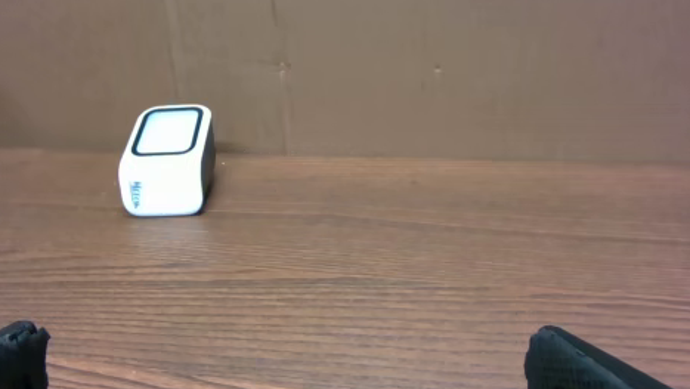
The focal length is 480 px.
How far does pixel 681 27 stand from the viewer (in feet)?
1.73

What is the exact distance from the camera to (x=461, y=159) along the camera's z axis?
0.62 meters

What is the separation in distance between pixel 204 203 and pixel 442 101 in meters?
0.31

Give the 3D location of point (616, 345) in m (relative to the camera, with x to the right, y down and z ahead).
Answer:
(0.184, 0.102, 0.348)

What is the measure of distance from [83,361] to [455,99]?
0.48 m

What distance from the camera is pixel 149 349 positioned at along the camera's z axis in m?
0.34

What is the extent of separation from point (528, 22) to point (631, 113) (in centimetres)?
16.1

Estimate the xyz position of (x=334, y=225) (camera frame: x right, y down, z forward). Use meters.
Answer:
(-0.012, 0.031, 0.489)

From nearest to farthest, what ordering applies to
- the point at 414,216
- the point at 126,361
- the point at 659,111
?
the point at 126,361 → the point at 414,216 → the point at 659,111

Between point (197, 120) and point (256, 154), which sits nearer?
point (197, 120)

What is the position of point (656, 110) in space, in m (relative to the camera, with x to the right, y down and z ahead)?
(0.351, -0.096, 0.571)

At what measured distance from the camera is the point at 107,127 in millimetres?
673

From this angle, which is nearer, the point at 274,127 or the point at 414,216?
the point at 414,216

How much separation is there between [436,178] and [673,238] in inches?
9.00

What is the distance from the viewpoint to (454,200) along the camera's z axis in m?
0.53

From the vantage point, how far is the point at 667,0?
1.699ft

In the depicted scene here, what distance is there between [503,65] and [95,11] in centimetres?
52.3

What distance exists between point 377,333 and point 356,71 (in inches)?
13.55

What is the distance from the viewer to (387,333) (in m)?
0.36

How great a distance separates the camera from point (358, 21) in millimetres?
563

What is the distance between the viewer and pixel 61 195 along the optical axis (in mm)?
556

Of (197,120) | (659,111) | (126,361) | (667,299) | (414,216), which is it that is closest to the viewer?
(126,361)

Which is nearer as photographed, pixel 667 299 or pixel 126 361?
pixel 126 361
